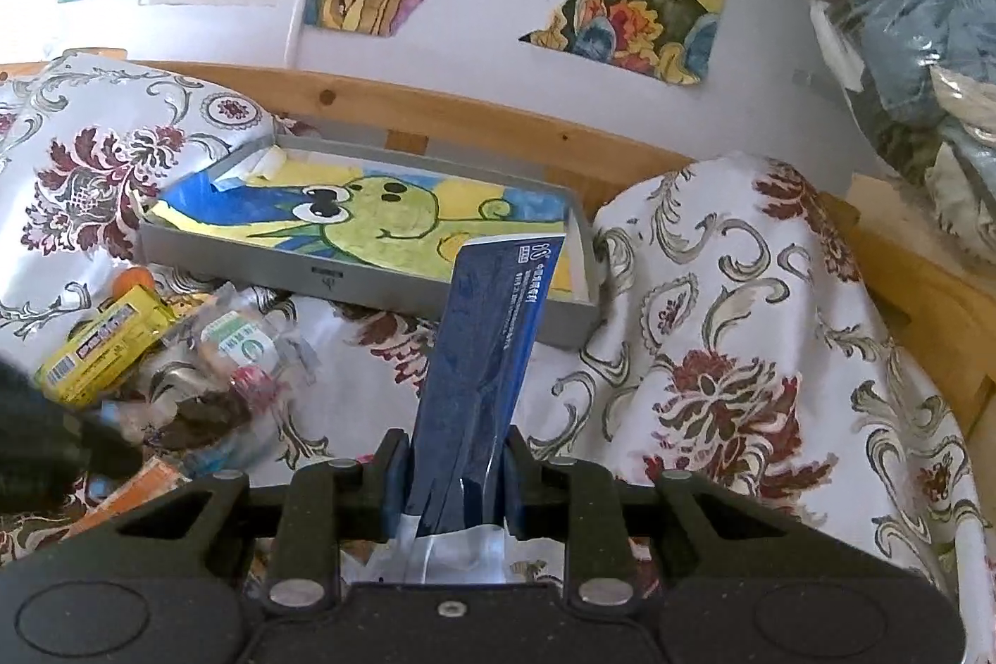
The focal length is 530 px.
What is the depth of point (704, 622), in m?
0.047
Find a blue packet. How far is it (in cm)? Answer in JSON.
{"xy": [503, 275], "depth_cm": 17.2}
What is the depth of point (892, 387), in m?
0.246
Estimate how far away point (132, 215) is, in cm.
40.3
